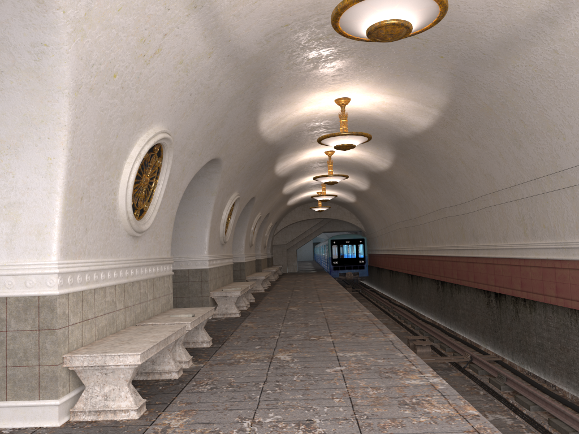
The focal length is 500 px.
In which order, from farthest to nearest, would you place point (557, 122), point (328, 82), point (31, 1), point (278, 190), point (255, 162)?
1. point (278, 190)
2. point (255, 162)
3. point (328, 82)
4. point (557, 122)
5. point (31, 1)

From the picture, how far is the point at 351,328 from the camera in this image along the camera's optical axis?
7891 millimetres

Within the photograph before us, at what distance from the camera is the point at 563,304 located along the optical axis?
23.7ft

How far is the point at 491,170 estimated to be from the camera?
8.85 metres

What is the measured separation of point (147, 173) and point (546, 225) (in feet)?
19.2

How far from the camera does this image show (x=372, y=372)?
5.01 m

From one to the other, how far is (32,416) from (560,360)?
7.15 m

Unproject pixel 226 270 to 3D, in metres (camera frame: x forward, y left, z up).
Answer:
(12.05, 1.51, -1.28)

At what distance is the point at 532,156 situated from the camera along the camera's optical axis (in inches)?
287

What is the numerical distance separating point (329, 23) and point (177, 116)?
215cm

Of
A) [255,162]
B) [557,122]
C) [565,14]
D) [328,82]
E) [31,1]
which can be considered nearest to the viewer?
[31,1]

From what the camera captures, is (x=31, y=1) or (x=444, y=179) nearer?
(x=31, y=1)

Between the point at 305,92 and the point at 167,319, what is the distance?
4515 millimetres

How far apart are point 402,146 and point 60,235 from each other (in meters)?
9.09

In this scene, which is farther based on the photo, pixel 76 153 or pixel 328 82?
pixel 328 82

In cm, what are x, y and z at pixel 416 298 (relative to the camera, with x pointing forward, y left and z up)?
(1731, -438, -282)

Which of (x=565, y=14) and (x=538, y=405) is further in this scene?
(x=538, y=405)

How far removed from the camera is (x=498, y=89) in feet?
22.3

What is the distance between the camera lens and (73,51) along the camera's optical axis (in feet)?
11.1

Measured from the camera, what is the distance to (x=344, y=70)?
7788 millimetres

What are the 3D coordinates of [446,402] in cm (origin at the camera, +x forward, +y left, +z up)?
(396, -124, -146)

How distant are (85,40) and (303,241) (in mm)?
27560

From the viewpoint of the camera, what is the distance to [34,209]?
12.7 ft
